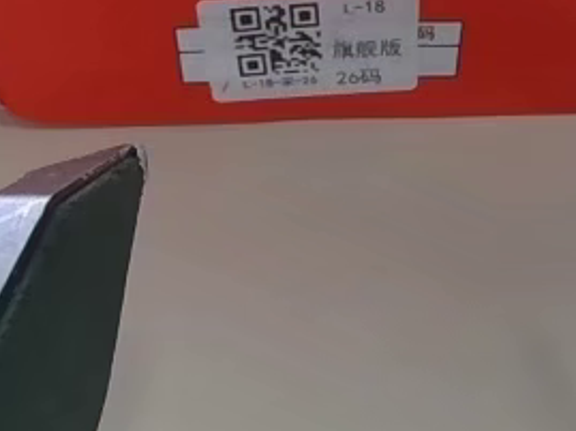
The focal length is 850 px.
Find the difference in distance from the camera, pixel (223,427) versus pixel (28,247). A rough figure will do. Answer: It's 66mm deeper.
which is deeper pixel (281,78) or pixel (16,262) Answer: Pixel (281,78) is more distant.
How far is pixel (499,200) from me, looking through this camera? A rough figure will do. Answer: Approximately 172mm.
